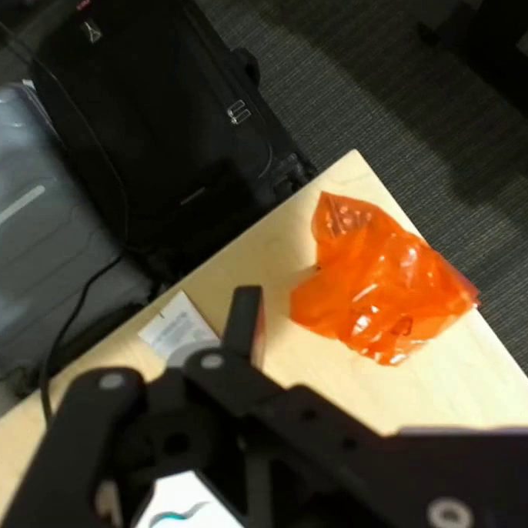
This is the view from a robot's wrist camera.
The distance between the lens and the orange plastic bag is 416mm.
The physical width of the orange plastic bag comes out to 118mm.
